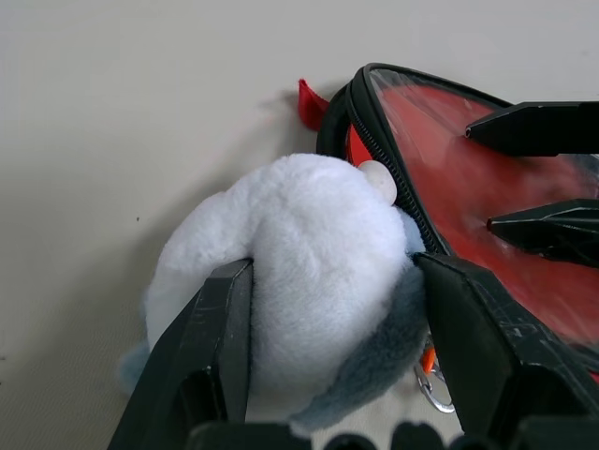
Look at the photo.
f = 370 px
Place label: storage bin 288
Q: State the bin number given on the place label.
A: The bin number is 288.
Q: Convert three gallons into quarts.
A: 12 quarts
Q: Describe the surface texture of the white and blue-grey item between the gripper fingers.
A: It has a soft, fuzzy texture like short plush fur.
Q: How much distance separates the camera from the small plush toy at (309, 281), in inches?
A: Somewhere near 3.4 inches.
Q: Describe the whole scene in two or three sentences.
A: A white and blue-grey plush item sits between two black gripper fingers on a pale surface. Beside it is a red case with black zipped edging and a clear cover, and two more black gripper-like fingers reach over it from the right. A metal clip with a bit of orange is partly visible near the plush item.
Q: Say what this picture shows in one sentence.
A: The picture shows black gripper fingers around a soft white and blue-grey plush item, next to a red and black zipped case on a pale surface.
